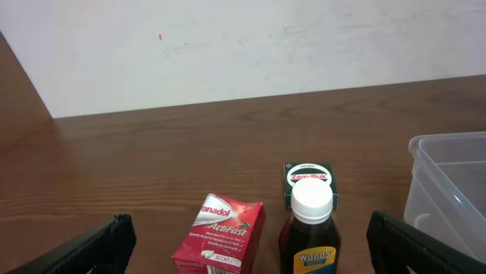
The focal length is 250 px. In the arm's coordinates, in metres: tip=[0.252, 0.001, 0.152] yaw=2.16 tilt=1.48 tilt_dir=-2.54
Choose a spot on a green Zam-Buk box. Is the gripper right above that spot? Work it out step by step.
Green Zam-Buk box: at (298, 170)
Where the gripper would land: below the picture
Gap right in the picture ≈ 0.058 m
Gap up in the picture ≈ 0.195 m
Picture right, in the arm's axes = (cos(yaw), sin(yaw)) = (cos(2.16), sin(2.16)) = (-0.556, 0.831)
Picture up, in the arm's axes = (-sin(yaw), cos(yaw)) = (-0.831, -0.556)
Move = gap right * picture right + gap up * picture up = 0.058 * (-0.556, 0.831) + 0.195 * (-0.831, -0.556) = (-0.194, -0.060) m
New position = tip + move = (0.252, 0.001) + (-0.194, -0.060) = (0.058, -0.059) m
Distance to move = sqrt((-0.194)^2 + (-0.060)^2) = 0.203 m
Lined up (within 0.02 m)? 0.203 >= 0.02, so no
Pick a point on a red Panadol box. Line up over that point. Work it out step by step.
Red Panadol box: at (216, 250)
Where the gripper would land: below the picture
Gap right in the picture ≈ -0.039 m
Gap up in the picture ≈ 0.080 m
Picture right, in the arm's axes = (cos(yaw), sin(yaw)) = (cos(2.16), sin(2.16)) = (-0.556, 0.831)
Picture up, in the arm's axes = (-sin(yaw), cos(yaw)) = (-0.831, -0.556)
Move = gap right * picture right + gap up * picture up = -0.039 * (-0.556, 0.831) + 0.080 * (-0.831, -0.556) = (-0.045, -0.077) m
New position = tip + move = (0.252, 0.001) + (-0.045, -0.077) = (0.207, -0.076) m
Distance to move = sqrt((-0.045)^2 + (-0.077)^2) = 0.089 m
Lined up before the move (within 0.02 m)? 0.089 >= 0.02, so no
